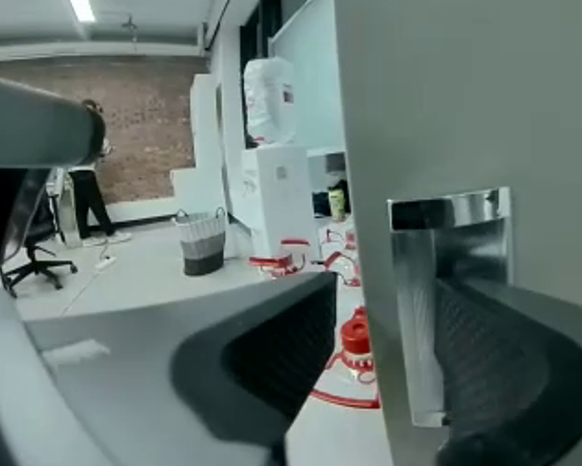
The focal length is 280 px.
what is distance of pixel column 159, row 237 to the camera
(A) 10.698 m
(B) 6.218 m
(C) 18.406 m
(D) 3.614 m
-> D
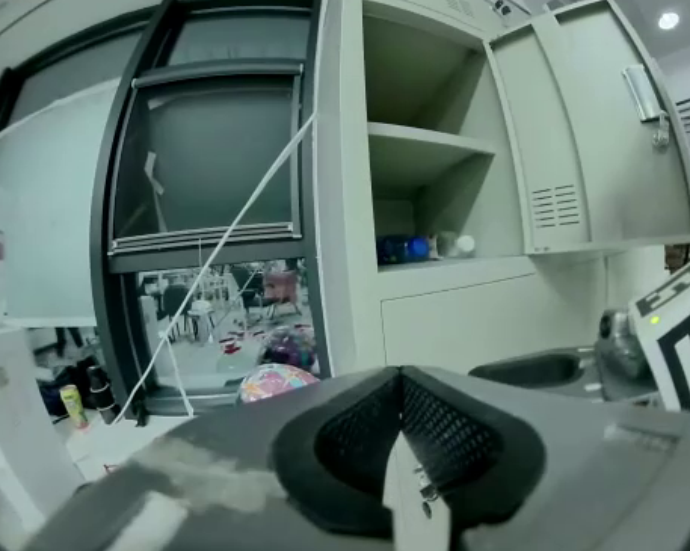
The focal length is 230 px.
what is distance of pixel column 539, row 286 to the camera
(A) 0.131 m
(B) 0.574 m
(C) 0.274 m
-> C
